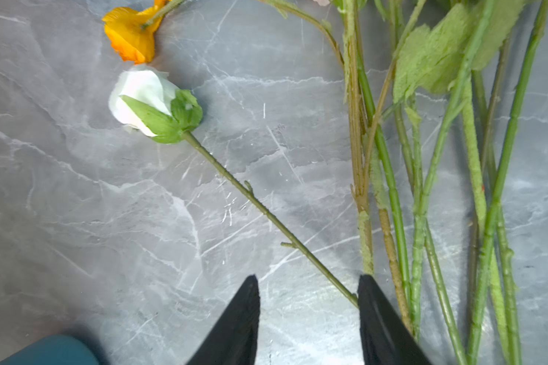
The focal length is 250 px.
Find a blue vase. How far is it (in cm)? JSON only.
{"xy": [57, 355], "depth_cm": 19.7}
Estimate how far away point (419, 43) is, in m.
0.129
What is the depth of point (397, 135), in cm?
17.7
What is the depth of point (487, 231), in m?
0.146
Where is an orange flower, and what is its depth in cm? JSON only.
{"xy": [130, 38], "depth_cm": 20.5}
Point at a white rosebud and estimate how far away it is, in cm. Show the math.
Position in the image: (143, 82)
Opposite edges: (117, 84), (171, 111)
Span in pixels = √((171 - 117)² + (111 - 84)²) = 60 px
True span ≈ 4.2 cm
Distance from the camera = focal length × true span / span in pixels = 250 × 4.2 / 60 = 17.5 cm
